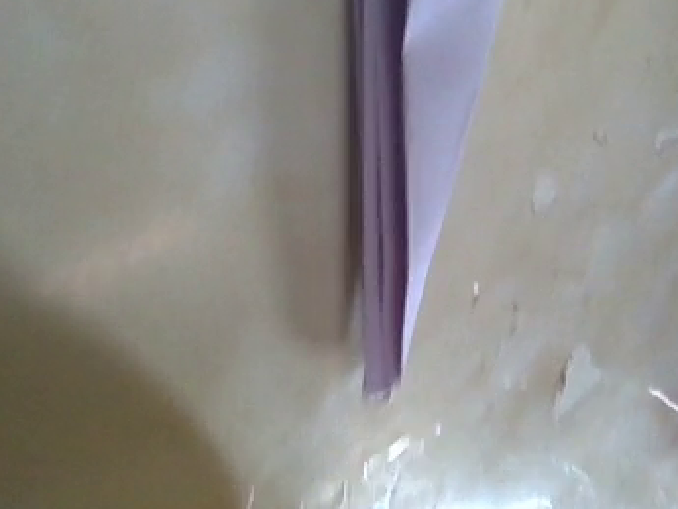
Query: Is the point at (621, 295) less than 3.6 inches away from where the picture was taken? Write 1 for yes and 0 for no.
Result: 0
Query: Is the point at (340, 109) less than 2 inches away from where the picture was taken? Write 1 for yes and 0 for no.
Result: 0
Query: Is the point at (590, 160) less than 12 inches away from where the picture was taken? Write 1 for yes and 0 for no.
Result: 1
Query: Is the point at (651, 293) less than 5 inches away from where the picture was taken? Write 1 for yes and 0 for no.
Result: 0
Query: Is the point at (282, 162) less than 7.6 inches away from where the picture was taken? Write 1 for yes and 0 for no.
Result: 1
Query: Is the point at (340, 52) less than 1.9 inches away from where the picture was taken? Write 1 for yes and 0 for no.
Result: 0
